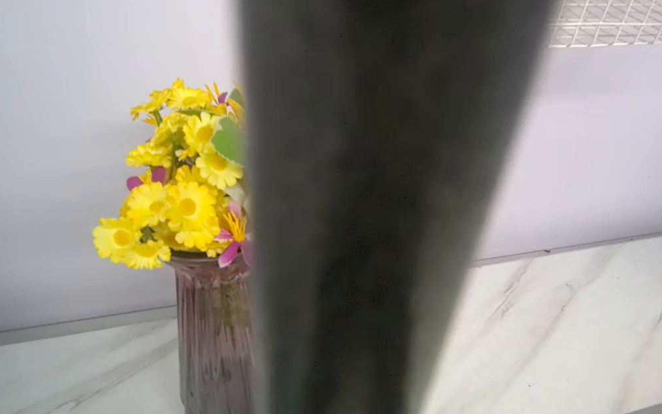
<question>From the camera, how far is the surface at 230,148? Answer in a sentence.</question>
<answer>The scene depth at the surface at 230,148 is 19cm.</answer>
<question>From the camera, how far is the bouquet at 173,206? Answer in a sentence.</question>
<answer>The scene depth at the bouquet at 173,206 is 20cm.</answer>
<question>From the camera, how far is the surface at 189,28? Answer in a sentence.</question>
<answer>The scene depth at the surface at 189,28 is 35cm.</answer>
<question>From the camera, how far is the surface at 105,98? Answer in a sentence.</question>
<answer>The scene depth at the surface at 105,98 is 37cm.</answer>
